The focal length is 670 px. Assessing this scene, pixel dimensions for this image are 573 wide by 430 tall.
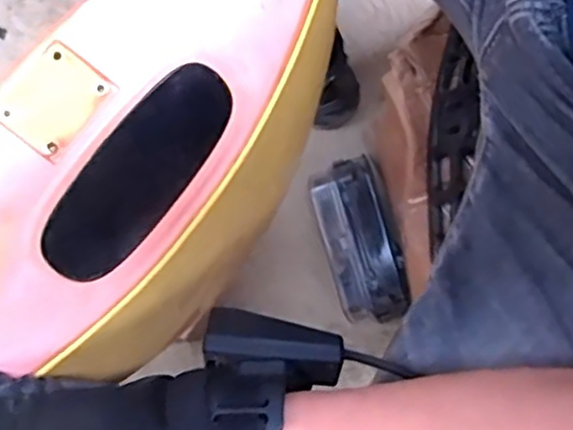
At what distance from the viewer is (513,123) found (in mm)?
419

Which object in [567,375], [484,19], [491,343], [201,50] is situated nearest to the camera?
[567,375]

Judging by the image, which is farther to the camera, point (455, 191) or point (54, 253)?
point (455, 191)

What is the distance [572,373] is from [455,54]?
1.382 ft

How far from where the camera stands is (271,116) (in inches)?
13.38

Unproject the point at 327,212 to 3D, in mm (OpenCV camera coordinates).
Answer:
(47, -5, 785)

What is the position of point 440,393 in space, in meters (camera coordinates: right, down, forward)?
(0.065, 0.075, 0.292)

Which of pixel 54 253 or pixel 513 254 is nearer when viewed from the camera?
pixel 54 253

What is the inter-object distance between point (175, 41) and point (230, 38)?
0.092 ft

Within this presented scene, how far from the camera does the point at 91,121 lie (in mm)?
304

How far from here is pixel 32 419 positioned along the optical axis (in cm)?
27.8

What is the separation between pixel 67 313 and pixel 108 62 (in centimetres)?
11.7

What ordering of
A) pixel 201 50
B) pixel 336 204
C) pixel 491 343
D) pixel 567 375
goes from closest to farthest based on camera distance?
pixel 567 375 < pixel 201 50 < pixel 491 343 < pixel 336 204

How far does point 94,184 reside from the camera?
30.5 centimetres

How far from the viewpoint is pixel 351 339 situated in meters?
0.785

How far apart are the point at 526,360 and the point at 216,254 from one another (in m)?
0.166

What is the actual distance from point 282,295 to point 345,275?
79mm

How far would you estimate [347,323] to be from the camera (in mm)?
782

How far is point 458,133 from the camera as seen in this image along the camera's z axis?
0.613 metres

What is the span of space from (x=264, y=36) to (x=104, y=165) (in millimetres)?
104

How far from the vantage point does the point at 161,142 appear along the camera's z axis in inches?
12.39

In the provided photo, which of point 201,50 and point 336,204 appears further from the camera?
point 336,204

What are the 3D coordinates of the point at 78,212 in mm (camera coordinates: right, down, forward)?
(-96, -1, 303)
